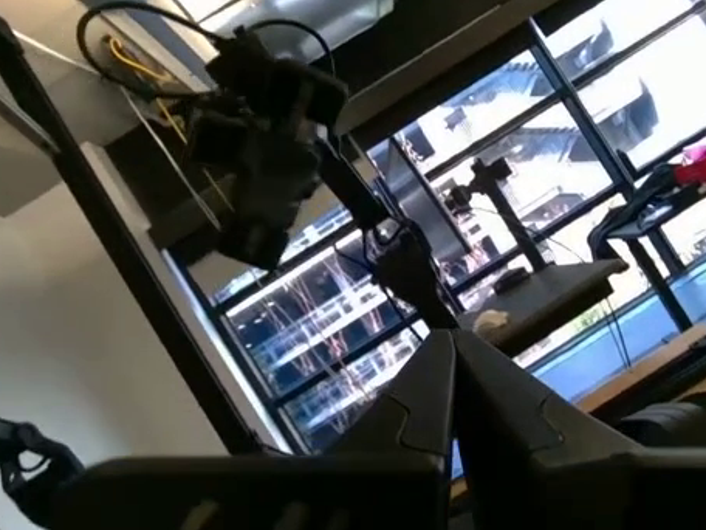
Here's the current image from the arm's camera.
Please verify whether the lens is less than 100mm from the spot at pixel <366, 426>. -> yes
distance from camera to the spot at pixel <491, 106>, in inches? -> 137.3in
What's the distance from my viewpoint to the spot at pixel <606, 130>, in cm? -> 340.8cm
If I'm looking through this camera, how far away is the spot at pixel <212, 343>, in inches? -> 141.7in
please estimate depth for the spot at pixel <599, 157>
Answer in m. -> 3.420m
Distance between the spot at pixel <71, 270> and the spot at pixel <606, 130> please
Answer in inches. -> 149.3in
